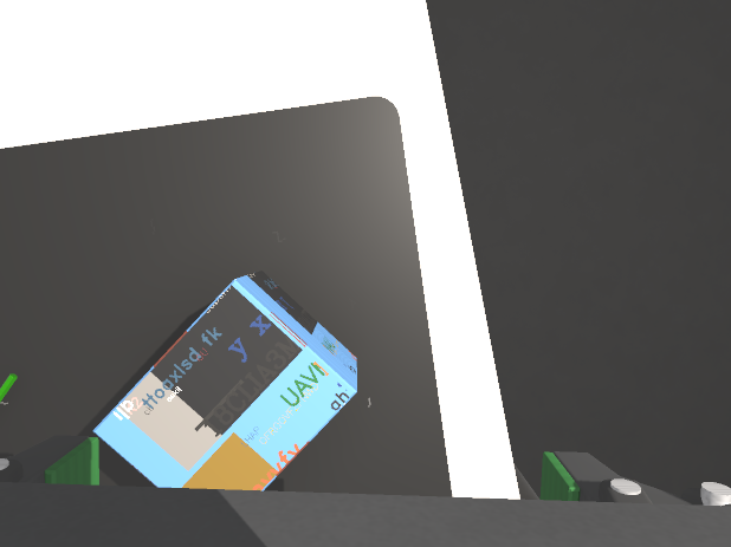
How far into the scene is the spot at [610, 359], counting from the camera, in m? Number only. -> 1.183
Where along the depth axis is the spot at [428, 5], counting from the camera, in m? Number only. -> 1.130
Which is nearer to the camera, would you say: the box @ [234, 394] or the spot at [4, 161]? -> box @ [234, 394]
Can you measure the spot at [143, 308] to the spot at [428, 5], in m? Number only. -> 1.076
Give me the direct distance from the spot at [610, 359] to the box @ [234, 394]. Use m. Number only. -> 1.157
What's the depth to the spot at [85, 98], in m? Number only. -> 0.252
